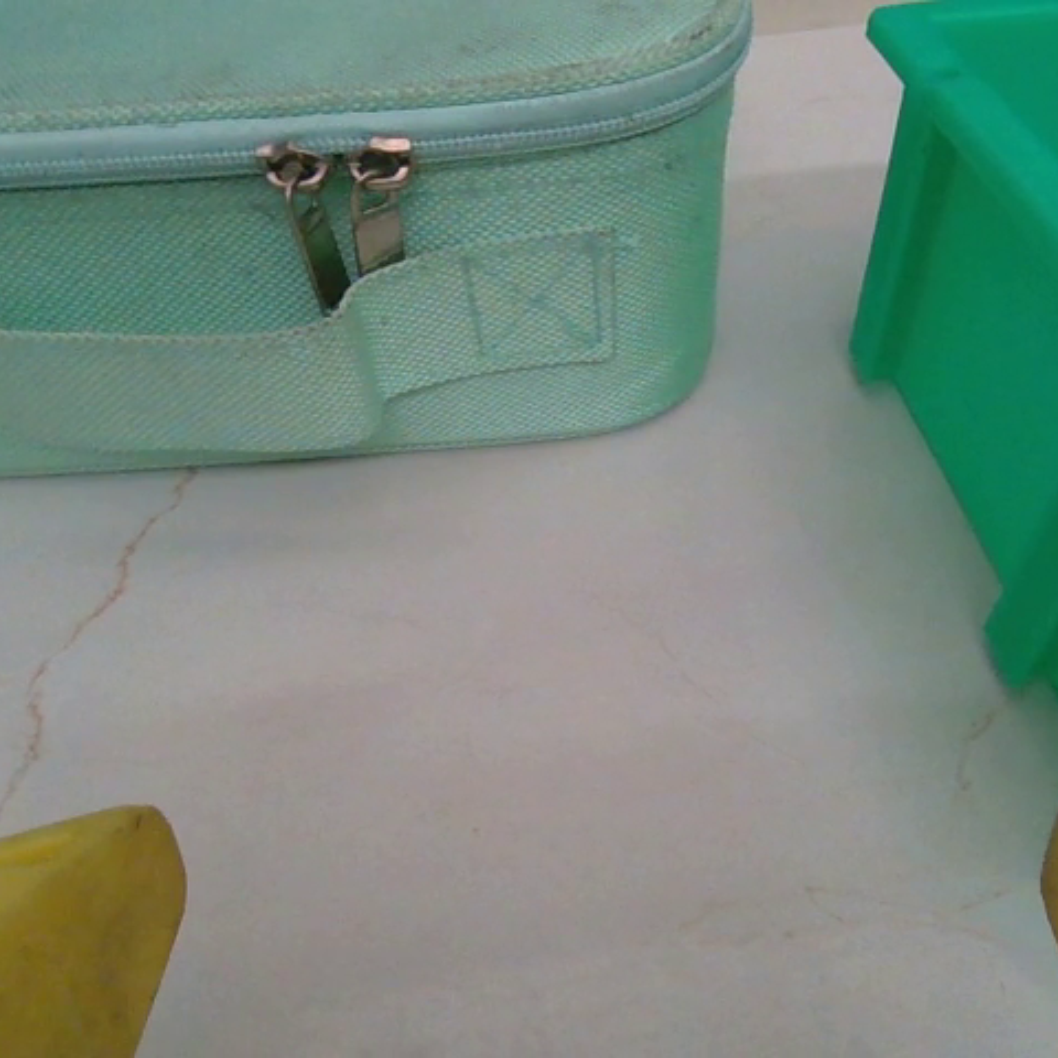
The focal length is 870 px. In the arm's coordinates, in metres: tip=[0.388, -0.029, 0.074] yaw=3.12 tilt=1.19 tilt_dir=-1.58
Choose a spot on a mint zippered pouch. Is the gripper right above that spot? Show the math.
Mint zippered pouch: pixel (287, 245)
Where the gripper would land: (622, 998)
Gap right in the picture ≈ -0.062 m
Gap up in the picture ≈ 0.117 m
Picture right, in the arm's axes = (cos(yaw), sin(yaw)) = (cos(3.12), sin(3.12)) = (-1.000, 0.022)
Picture up, in the arm's axes = (-sin(yaw), cos(yaw)) = (-0.022, -1.000)
Move = gap right · picture right + gap up · picture up = -0.062 · (-1.000, 0.022) + 0.117 · (-0.022, -1.000) = (0.059, -0.118) m
New position = tip + move = (0.388, -0.029) + (0.059, -0.118) = (0.447, -0.147) m
Length of the move = √(0.059² + (-0.118)²) = 0.132 m
Lined up (within 0.02 m)? 0.132 ≥ 0.02, so no
